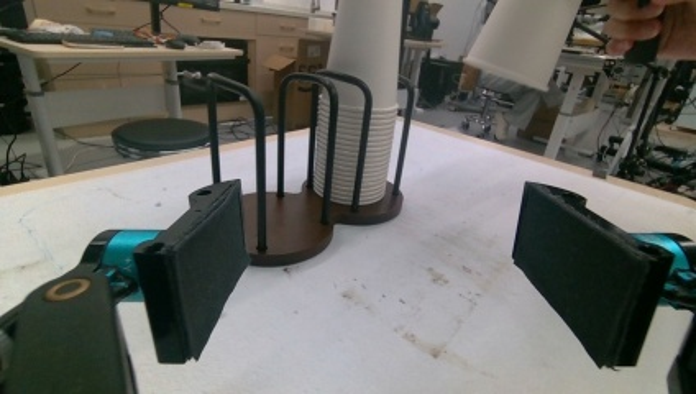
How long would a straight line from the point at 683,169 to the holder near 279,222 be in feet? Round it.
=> 10 feet
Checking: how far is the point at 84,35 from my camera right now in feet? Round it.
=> 4 feet
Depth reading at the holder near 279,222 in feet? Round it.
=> 1 foot
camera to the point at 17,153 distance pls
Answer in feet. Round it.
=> 6 feet
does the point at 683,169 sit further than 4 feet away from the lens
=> yep
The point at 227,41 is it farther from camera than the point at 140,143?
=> yep
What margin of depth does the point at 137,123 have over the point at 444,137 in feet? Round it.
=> 2 feet
